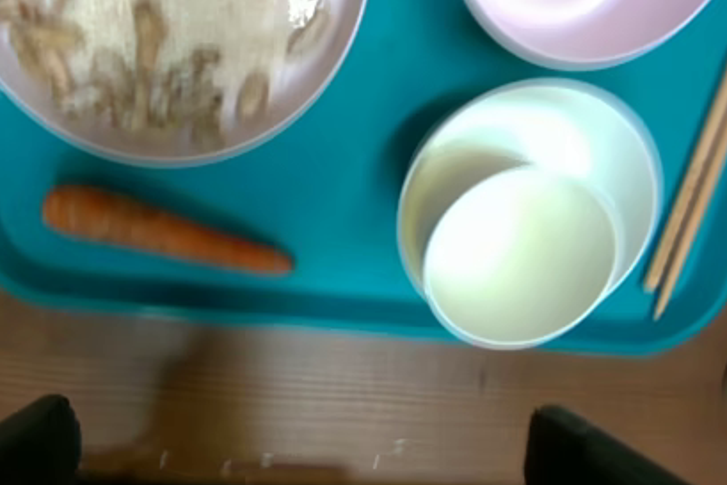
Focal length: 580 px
If this photo were rotated a quarter turn anticlockwise, which part would the carrot end up in, top or bottom?
Bottom.
If air were blown at the carrot from the photo's middle outward, which way would the carrot be pushed, left or right?
Left.
